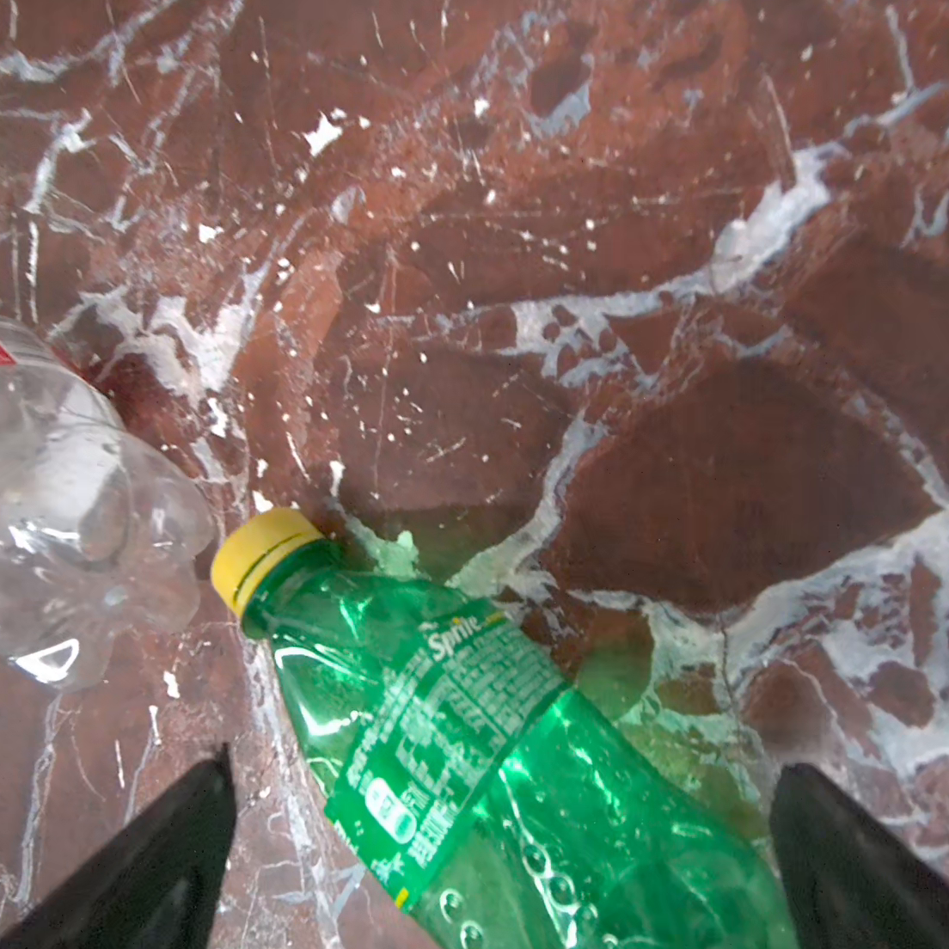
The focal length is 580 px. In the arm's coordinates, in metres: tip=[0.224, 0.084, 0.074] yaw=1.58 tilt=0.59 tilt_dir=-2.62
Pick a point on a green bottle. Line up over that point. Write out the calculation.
Green bottle: pixel (519, 830)
Where the gripper would land: (528, 724)
Gap right in the image ≈ -0.002 m
Gap up in the image ≈ -0.021 m
Image right, in the arm's axes = (cos(yaw), sin(yaw)) = (cos(1.58), sin(1.58)) = (-0.009, 1.000)
Image up, in the arm's axes = (-sin(yaw), cos(yaw)) = (-1.000, -0.009)
Move = gap right × image right + gap up × image up = -0.002 × (-0.009, 1.000) + (-0.021) × (-1.000, -0.009) = (0.021, -0.002) m
Target = tip + move = (0.224, 0.084) + (0.021, -0.002) = (0.245, 0.082) m
Distance to move = √(0.021² + (-0.002)²) = 0.021 m
Already lined up (within 0.02 m)? 0.021 ≥ 0.02, so no
